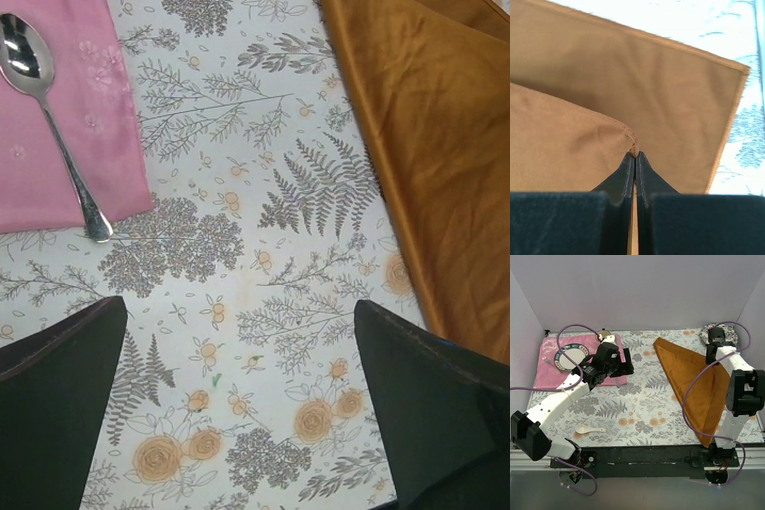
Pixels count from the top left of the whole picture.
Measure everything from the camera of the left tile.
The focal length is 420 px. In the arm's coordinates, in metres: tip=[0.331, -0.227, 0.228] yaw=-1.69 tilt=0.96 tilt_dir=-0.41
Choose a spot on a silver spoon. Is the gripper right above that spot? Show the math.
Silver spoon: at (48, 115)
Going straight down, the gripper lands at: (147, 285)
Error right in the picture ≈ -0.076 m
Error up in the picture ≈ 0.126 m
Picture right, in the arm's axes = (cos(yaw), sin(yaw)) = (cos(-1.69), sin(-1.69)) = (-0.119, -0.993)
Picture up, in the arm's axes = (-sin(yaw), cos(yaw)) = (0.993, -0.119)
Move = error right * picture right + error up * picture up = -0.076 * (-0.119, -0.993) + 0.126 * (0.993, -0.119) = (0.134, 0.060) m
New position = tip + move = (0.331, -0.227) + (0.134, 0.060) = (0.465, -0.167) m
Distance to move = sqrt(0.134^2 + 0.060^2) = 0.147 m
Lined up (within 0.02 m)? 0.147 >= 0.02, so no
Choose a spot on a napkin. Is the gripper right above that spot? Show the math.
Napkin: at (476, 179)
Going straight down, the gripper lands at: (147, 285)
Error right in the picture ≈ 0.350 m
Error up in the picture ≈ 0.111 m
Picture right, in the arm's axes = (cos(yaw), sin(yaw)) = (cos(-1.69), sin(-1.69)) = (-0.119, -0.993)
Picture up, in the arm's axes = (-sin(yaw), cos(yaw)) = (0.993, -0.119)
Move = error right * picture right + error up * picture up = 0.350 * (-0.119, -0.993) + 0.111 * (0.993, -0.119) = (0.069, -0.361) m
New position = tip + move = (0.331, -0.227) + (0.069, -0.361) = (0.400, -0.588) m
Distance to move = sqrt(0.069^2 + (-0.361)^2) = 0.368 m
Lined up (within 0.02 m)? 0.368 >= 0.02, so no
